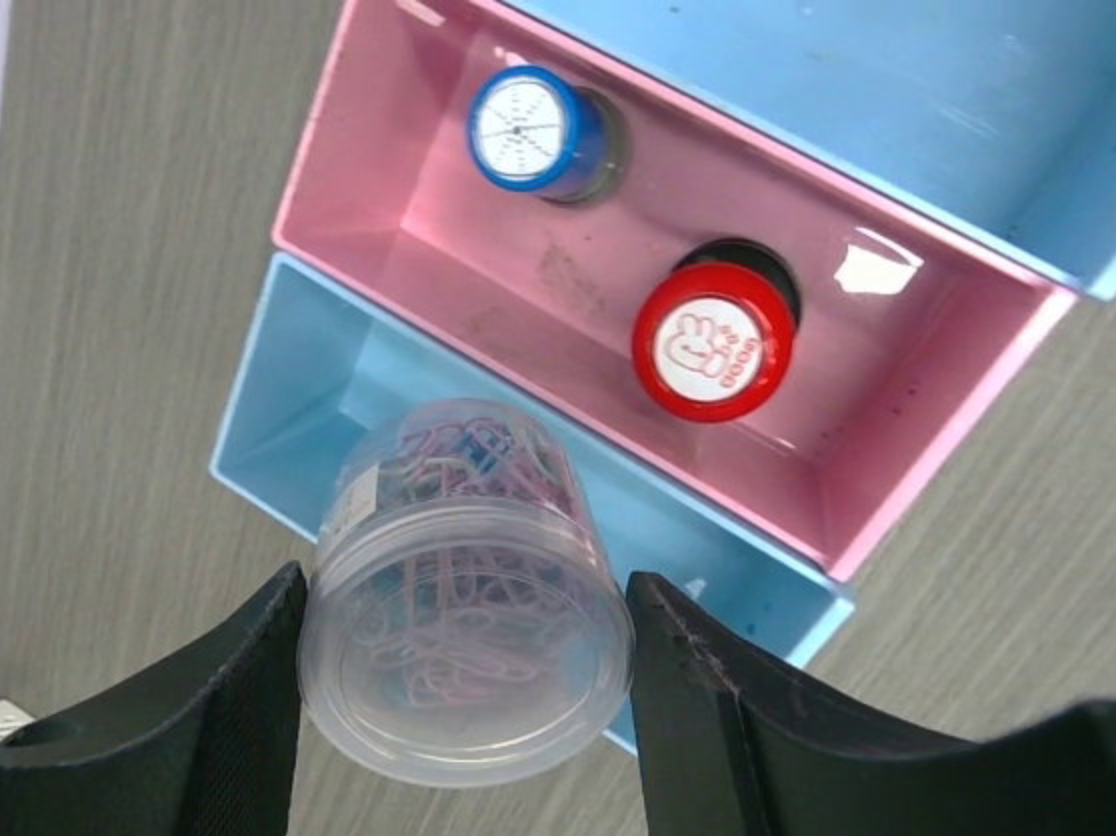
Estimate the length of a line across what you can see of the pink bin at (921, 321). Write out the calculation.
True span ≈ 17.0 cm
Opposite edges: (315, 105), (958, 437)
Span in pixels = √((958 − 315)² + (437 − 105)²) = 724 px
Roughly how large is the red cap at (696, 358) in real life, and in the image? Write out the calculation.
True span ≈ 3.5 cm
Opposite edges: (656, 399), (771, 284)
Span in pixels = √((771 − 656)² + (399 − 284)²) = 163 px
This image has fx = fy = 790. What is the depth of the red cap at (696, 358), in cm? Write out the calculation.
Distance from the camera = focal length × true span / span in pixels = 790 × 3.5 / 163 = 17.0 cm
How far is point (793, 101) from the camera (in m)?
0.215
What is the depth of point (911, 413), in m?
0.189
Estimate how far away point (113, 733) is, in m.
0.071
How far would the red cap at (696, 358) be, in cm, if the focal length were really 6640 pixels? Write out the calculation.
Distance from the camera = focal length × true span / span in pixels = 6640 × 3.5 / 163 = 142.6 cm
